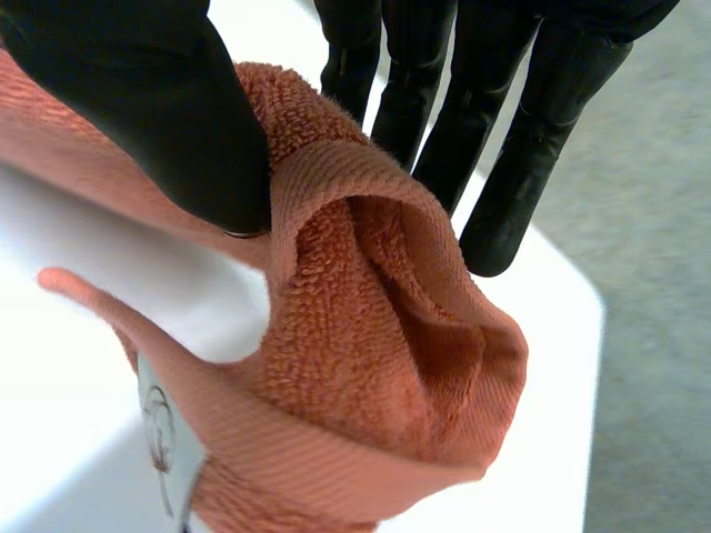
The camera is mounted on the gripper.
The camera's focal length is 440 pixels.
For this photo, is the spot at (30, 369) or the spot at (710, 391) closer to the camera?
the spot at (30, 369)
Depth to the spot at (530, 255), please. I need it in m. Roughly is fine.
approx. 0.63 m
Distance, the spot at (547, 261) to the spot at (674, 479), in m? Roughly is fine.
approx. 0.46 m
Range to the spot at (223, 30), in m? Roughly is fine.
approx. 0.53 m
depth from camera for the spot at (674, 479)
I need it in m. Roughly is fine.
approx. 0.74 m
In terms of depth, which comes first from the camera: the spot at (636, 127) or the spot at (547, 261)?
the spot at (636, 127)
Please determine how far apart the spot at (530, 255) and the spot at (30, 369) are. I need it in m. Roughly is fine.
approx. 0.59 m
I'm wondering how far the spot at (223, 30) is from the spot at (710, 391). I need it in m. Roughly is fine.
approx. 0.85 m
